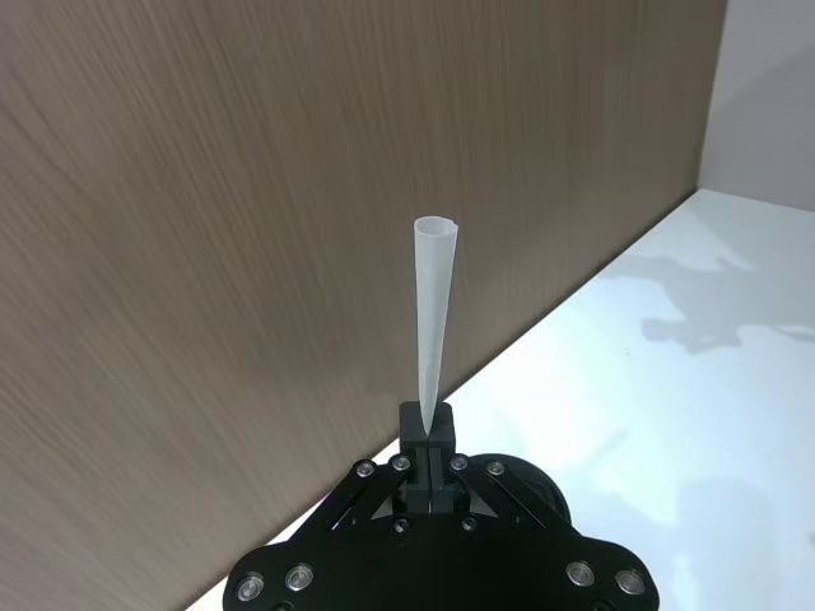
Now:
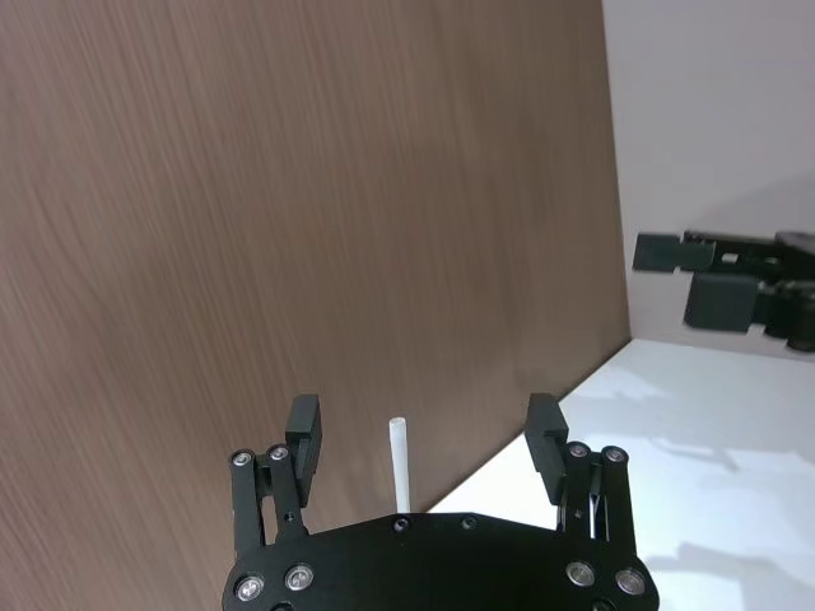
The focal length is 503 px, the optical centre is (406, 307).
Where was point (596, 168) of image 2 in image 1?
out of view
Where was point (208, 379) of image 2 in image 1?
[233, 278]
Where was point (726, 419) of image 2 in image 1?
[796, 298]
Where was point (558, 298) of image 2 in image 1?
[629, 148]
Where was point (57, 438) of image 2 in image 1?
[76, 357]
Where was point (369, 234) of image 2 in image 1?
[419, 83]
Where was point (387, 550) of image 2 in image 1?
on the gripper
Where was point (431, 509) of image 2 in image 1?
[468, 378]
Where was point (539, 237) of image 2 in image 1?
[622, 71]
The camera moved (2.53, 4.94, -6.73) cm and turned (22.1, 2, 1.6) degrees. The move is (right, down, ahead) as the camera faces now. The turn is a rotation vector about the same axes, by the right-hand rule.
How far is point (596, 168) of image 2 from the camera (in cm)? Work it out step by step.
In image 1: out of view, so can't triangulate
Estimated depth ≈ 66.9 cm
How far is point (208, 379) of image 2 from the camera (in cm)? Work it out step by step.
In image 1: (233, 278)
Lens distortion: small
Without the rotation = (233, 278) rotated by (-22.1, -2, -1.6) degrees = (204, 485)
Disparity in y = 485 - 379 = 106 px
Pixels from centre = 485 - 307 = 178 px
Depth = (focal length · move down - pixels from centre · move ahead) / disparity = (503 · 4.94 - 178 · (-6.73)) / 106 = (2484.82 - (-1197.94)) / 106 = 3682.76 / 106 = 34.7 cm
